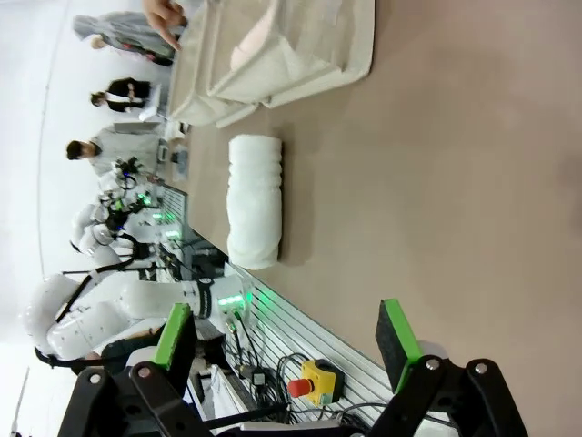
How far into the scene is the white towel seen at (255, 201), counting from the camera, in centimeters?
About 48.8 centimeters.
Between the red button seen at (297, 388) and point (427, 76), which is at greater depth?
The red button seen at (297, 388).
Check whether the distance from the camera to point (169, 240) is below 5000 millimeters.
Yes.
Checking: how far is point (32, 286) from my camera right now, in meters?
About 3.794 meters.
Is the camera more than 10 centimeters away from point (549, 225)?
Yes.
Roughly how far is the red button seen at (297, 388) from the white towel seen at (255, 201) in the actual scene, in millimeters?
About 374 millimeters.
